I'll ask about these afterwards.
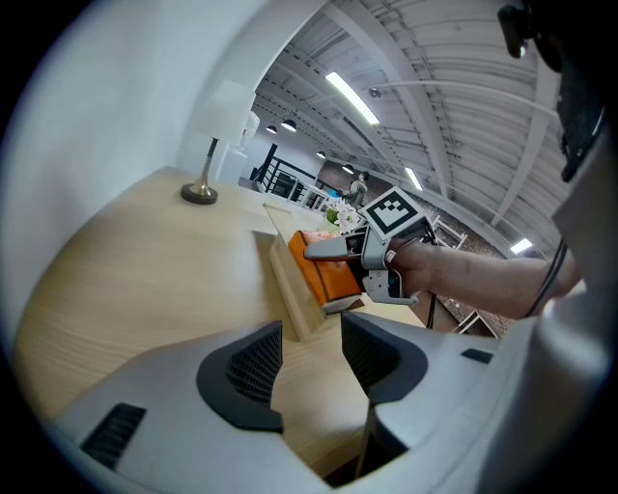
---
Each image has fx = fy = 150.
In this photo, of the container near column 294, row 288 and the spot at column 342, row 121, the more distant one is the spot at column 342, row 121.
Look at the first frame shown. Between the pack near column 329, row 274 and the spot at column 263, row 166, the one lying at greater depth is the spot at column 263, row 166.
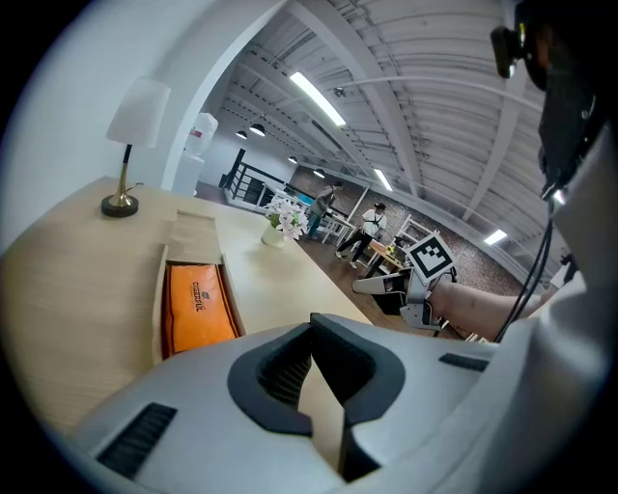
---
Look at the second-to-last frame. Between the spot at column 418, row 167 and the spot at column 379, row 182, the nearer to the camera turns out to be the spot at column 418, row 167.
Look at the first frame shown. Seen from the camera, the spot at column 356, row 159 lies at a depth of 16.3 feet.
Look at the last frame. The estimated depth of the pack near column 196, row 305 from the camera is 0.5 feet.
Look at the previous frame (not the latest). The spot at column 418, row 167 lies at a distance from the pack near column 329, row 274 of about 15.8 feet.
